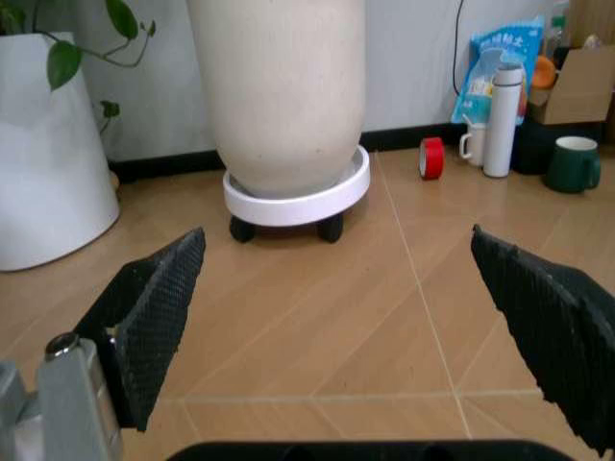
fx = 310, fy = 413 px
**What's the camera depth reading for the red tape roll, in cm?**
90.3

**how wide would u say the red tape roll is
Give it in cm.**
6.9

